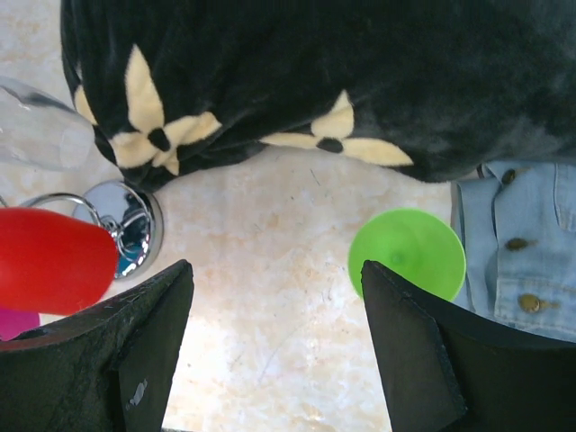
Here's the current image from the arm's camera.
Q1. How far ahead, along the approach direction, is the green bowl seen at (409,240) from the gripper fingers? Roughly is fine.
A1. roughly 77 mm

Q2. Need the left-right offset of the green bowl seen at (409,240) wrt the fingertips. Roughly is fine.
A2. 95 mm right

